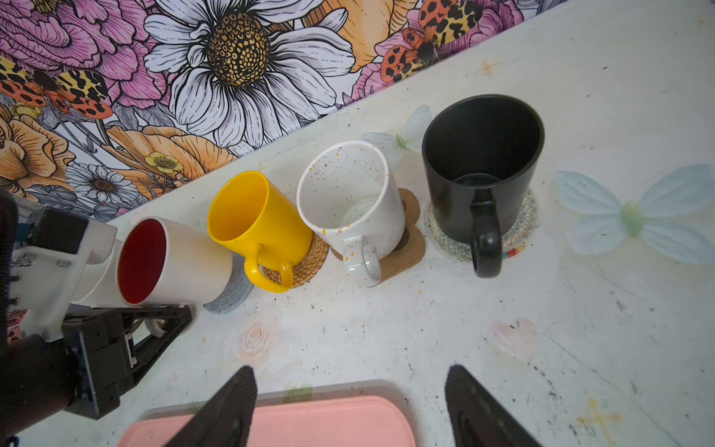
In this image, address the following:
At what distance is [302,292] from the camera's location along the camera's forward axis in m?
0.314

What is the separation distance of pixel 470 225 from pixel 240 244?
215 mm

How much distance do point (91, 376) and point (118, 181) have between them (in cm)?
53.3

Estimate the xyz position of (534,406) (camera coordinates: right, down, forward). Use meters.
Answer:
(0.143, 0.123, 0.193)

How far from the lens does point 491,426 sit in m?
0.065

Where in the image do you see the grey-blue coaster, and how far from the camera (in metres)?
(232, 296), 0.348 metres

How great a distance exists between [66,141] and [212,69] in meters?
0.322

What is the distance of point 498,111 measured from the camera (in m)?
0.197

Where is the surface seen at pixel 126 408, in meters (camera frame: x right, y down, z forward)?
(-0.317, 0.227, 0.353)

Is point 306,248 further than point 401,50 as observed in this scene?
No

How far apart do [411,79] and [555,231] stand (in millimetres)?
286

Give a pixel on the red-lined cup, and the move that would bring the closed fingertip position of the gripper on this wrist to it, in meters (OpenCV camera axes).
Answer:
(181, 263), offset (-0.166, -0.026, 0.155)

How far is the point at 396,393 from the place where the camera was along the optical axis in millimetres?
232

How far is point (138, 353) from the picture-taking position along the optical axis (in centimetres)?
23.9

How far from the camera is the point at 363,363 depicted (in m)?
0.253

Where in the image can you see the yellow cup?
(251, 221)

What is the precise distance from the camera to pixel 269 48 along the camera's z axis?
36.1 centimetres

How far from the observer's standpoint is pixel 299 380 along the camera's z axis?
272 millimetres

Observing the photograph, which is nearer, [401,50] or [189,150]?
[401,50]

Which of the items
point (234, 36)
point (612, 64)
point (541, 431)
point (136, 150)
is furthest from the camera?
point (136, 150)
